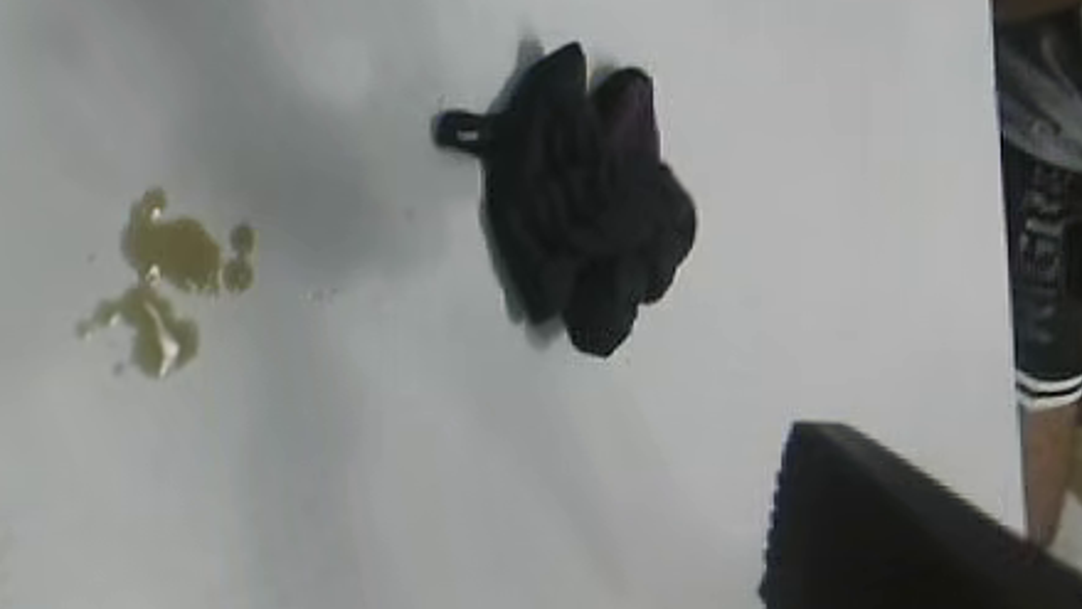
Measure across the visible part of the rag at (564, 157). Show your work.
Physical size: about 10.8 cm
Edges: (525, 67), (635, 320)
Apparent size = sqrt((635 - 525)^2 + (320 - 67)^2) = 276 px
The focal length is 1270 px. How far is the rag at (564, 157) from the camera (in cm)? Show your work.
Depth = focal length * physical size / apparent size = 1270 * 10.8 / 276 = 49.7 cm
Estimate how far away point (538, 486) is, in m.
0.52
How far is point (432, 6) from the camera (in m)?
0.46
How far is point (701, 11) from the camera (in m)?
0.57
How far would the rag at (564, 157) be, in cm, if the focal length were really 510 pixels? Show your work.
Depth = focal length * physical size / apparent size = 510 * 10.8 / 276 = 20.0 cm
